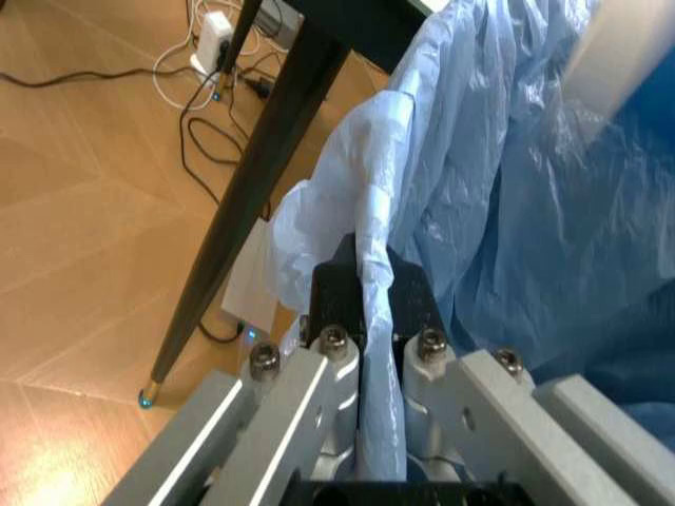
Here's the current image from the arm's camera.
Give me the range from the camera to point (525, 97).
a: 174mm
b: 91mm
a: 174mm
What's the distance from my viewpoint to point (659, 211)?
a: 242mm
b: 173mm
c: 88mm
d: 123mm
b: 173mm
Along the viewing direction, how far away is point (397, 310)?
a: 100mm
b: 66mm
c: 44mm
a: 100mm
